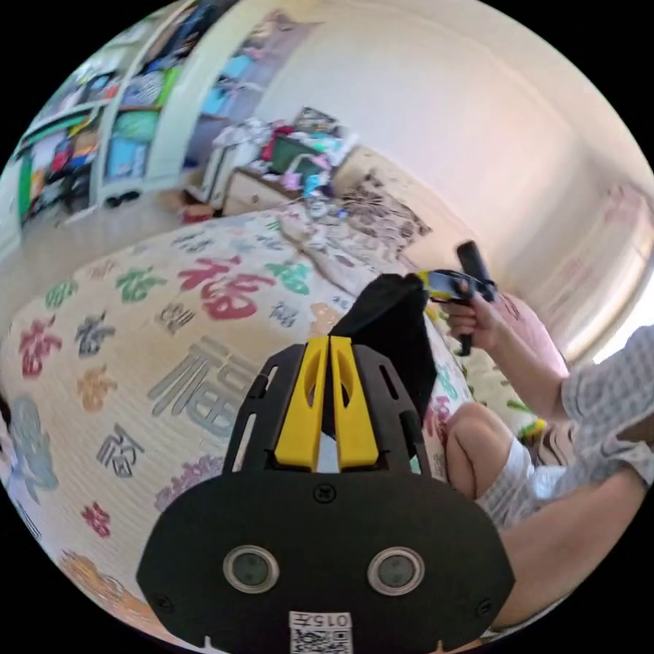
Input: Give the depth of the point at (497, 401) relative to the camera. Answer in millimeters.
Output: 644 millimeters.
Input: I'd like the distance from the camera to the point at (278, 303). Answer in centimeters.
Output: Depth: 45.4 centimeters.
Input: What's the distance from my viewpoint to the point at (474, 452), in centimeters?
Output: The depth is 34.0 centimeters.
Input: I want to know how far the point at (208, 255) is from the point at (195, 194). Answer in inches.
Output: 49.2 inches or so.
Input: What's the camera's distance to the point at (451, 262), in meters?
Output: 1.425 meters.
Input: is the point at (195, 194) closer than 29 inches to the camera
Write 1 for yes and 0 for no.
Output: 0
